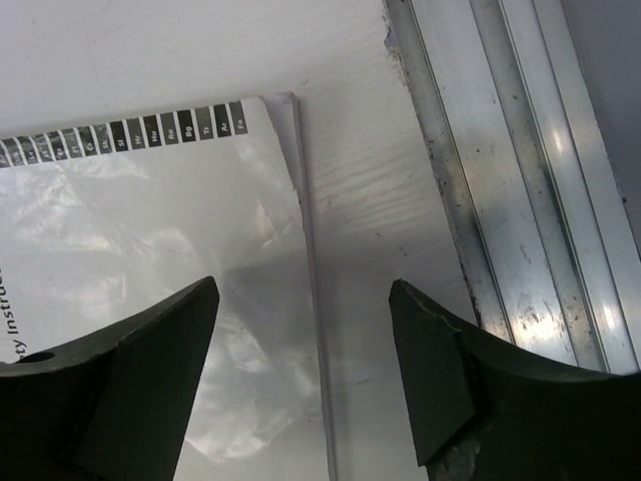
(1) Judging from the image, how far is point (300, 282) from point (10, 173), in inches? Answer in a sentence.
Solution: Between point (300, 282) and point (10, 173), the distance is 6.1 inches.
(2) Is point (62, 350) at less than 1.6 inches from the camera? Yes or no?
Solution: no
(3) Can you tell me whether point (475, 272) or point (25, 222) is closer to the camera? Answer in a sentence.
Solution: Between point (475, 272) and point (25, 222), the one more in the foreground is point (475, 272).
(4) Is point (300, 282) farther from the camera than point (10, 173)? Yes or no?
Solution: no
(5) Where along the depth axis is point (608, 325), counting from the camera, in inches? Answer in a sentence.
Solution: Looking through the camera, point (608, 325) is about 5.6 inches away.
